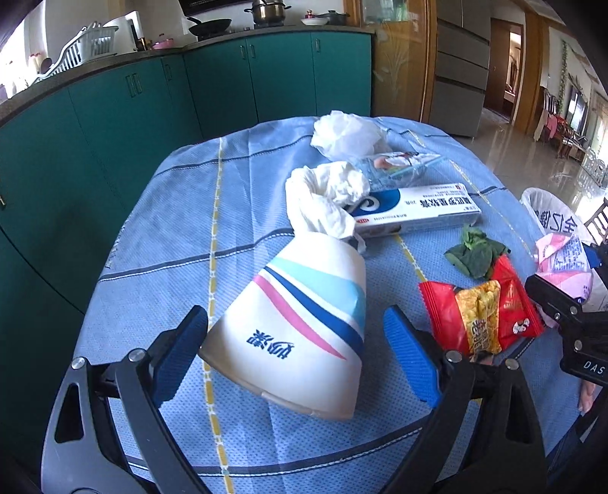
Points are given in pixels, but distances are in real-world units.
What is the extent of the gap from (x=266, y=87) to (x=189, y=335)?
5.457 feet

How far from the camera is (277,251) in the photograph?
0.590 feet

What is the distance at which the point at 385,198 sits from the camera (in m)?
0.186

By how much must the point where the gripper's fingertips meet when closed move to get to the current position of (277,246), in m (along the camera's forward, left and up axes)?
(0.052, 0.013, 0.033)

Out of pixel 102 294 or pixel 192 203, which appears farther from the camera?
pixel 192 203

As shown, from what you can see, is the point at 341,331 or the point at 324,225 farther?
the point at 324,225

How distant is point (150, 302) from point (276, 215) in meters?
0.134

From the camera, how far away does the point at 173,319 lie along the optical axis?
0.493ft

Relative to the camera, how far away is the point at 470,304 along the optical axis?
0.109 m

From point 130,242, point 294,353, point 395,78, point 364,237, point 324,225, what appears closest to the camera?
point 294,353

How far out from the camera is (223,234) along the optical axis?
0.205 metres

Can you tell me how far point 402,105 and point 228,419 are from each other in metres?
1.527

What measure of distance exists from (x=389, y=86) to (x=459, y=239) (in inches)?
58.83

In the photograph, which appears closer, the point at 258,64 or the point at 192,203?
the point at 192,203

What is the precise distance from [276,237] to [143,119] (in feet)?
3.143

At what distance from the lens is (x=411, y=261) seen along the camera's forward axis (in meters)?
0.168

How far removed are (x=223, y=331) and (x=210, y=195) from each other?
18.7cm

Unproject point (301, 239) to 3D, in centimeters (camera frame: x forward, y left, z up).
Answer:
(13.5, -0.4, 0.3)

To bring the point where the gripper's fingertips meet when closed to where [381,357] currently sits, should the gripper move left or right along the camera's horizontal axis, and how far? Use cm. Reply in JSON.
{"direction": "right", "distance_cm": 5.3}

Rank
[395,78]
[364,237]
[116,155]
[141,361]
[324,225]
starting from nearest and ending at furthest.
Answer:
[141,361] < [324,225] < [364,237] < [116,155] < [395,78]

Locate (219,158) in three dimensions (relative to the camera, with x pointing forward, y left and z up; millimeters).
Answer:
(297, 104, 120)

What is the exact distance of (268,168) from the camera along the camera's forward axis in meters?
0.273

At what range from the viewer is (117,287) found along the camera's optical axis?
0.171 m

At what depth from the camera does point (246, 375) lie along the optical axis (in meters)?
0.086

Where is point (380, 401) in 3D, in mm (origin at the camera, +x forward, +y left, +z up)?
(105, -49, -89)

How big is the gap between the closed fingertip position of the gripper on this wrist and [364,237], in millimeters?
88

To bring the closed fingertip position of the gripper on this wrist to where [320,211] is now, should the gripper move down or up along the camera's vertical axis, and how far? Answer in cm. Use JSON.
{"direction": "up", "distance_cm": 5.7}
